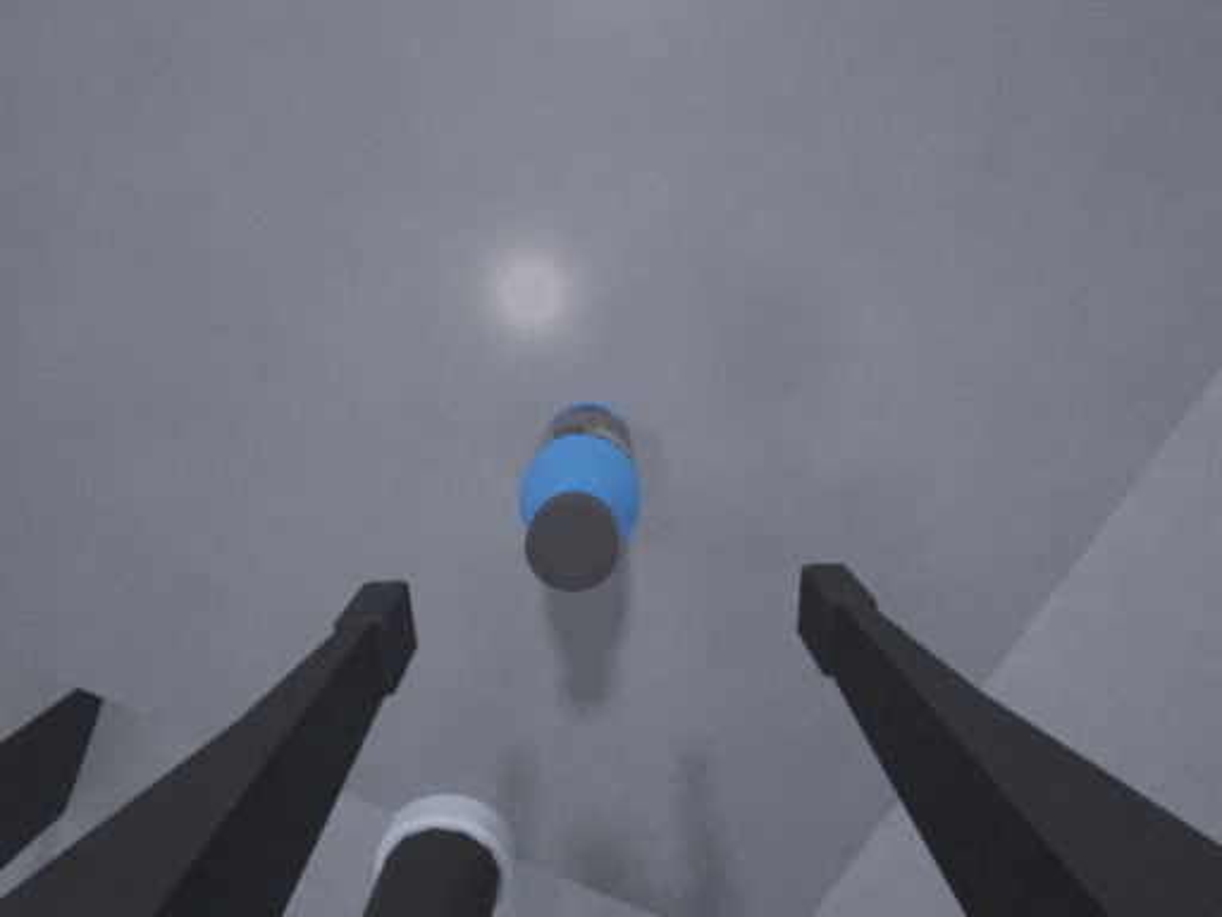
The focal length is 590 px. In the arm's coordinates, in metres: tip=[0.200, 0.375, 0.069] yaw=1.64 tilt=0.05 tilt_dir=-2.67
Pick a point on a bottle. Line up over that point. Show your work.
Bottle: pixel (578, 521)
Going straight down, the gripper lands at: (607, 529)
Offset right in the picture ~ -0.009 m
Offset up in the picture ~ 0.003 m
Picture right, in the arm's axes = (cos(yaw), sin(yaw)) = (cos(1.64), sin(1.64)) = (-0.069, 0.998)
Picture up, in the arm's axes = (-sin(yaw), cos(yaw)) = (-0.998, -0.069)
Move = offset right * picture right + offset up * picture up = -0.009 * (-0.069, 0.998) + 0.003 * (-0.998, -0.069) = (-0.002, -0.009) m
Target = tip + move = (0.200, 0.375) + (-0.002, -0.009) = (0.198, 0.366) m
Length of the move = sqrt((-0.002)**2 + (-0.009)**2) = 0.009 m
Already lined up (within 0.02 m)? 0.009 < 0.02, so yes
